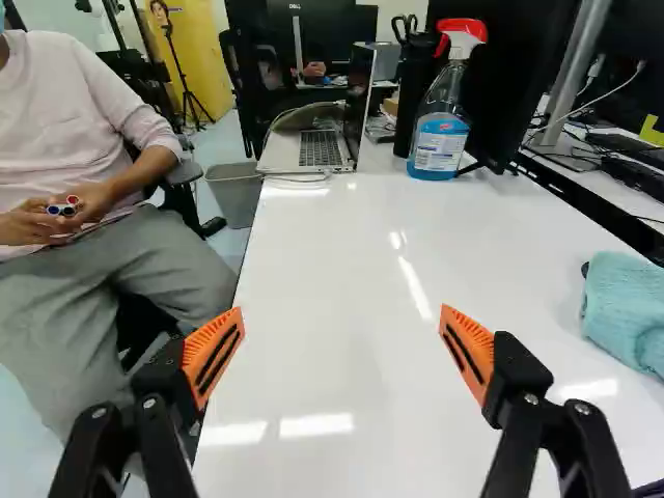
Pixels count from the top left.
pixel of the spray bottle ... [440, 109]
viewer distance to the open laptop ... 64.0 cm.
